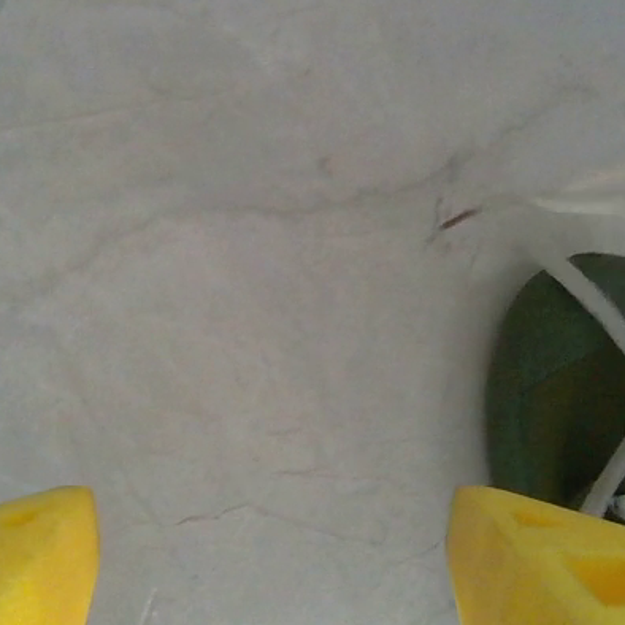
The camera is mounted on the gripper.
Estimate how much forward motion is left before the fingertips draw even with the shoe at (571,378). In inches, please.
Around 5.4 in

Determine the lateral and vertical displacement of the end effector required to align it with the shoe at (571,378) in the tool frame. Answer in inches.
Right 4.8 in; down 2.8 in

